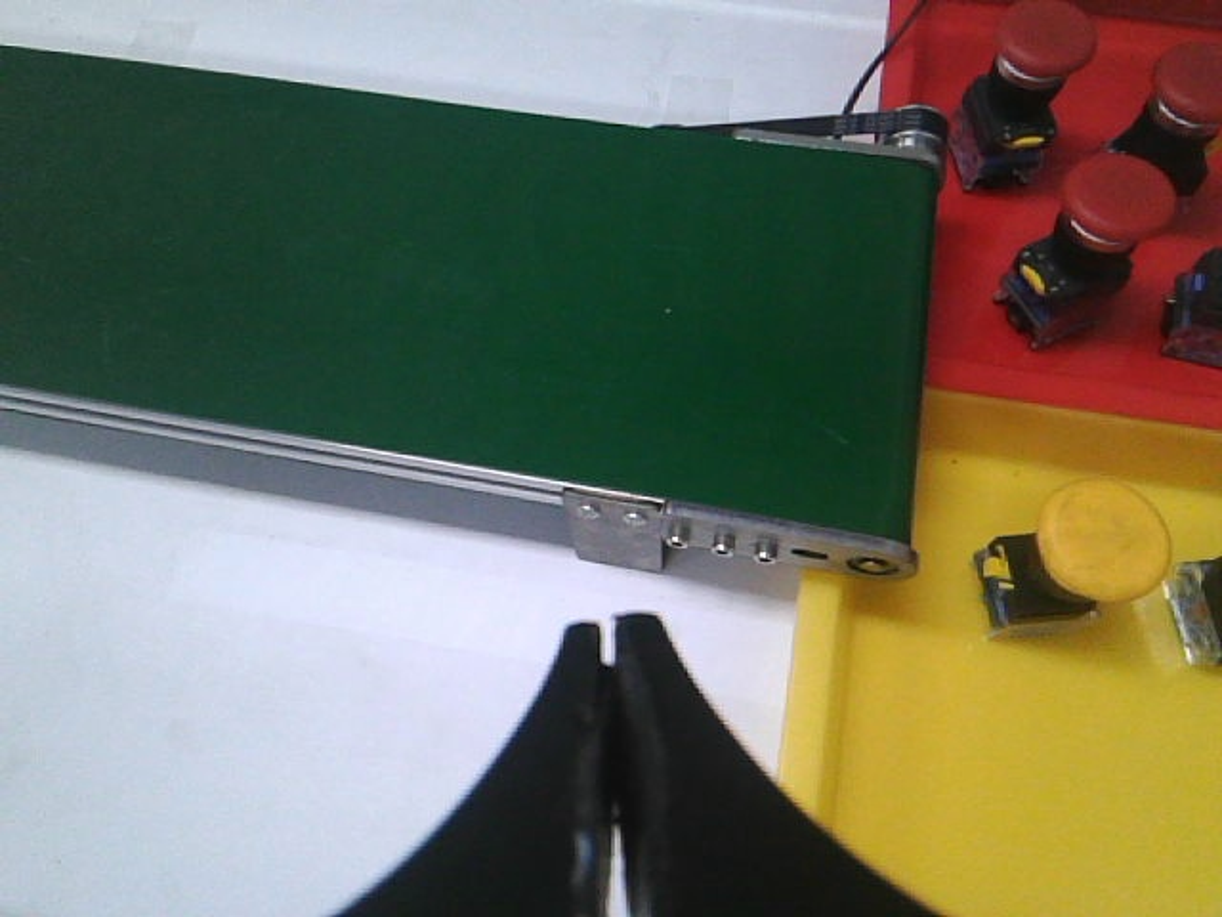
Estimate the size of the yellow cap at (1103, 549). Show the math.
Actual span ≈ 3.7 cm
Opposite edges: (1103, 480), (1103, 600)
Span in pixels = 600 - 480 = 120 px
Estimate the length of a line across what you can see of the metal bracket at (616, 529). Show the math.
Actual span ≈ 3.2 cm
Opposite edges: (570, 524), (659, 534)
Span in pixels = sqrt((659 - 570)^2 + (534 - 524)^2) = 90 px
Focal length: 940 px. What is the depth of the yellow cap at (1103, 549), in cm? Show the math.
Depth = focal length * actual span / span in pixels = 940 * 3.7 / 120 = 29.0 cm
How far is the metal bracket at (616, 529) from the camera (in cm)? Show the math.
Depth = focal length * actual span / span in pixels = 940 * 3.2 / 90 = 33.4 cm
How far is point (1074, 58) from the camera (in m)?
0.36
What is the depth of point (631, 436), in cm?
31.0
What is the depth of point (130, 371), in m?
0.33
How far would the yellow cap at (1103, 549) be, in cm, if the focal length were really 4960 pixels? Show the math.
Depth = focal length * actual span / span in pixels = 4960 * 3.7 / 120 = 152.9 cm
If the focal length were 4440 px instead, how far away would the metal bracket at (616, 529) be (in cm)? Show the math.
Depth = focal length * actual span / span in pixels = 4440 * 3.2 / 90 = 157.9 cm
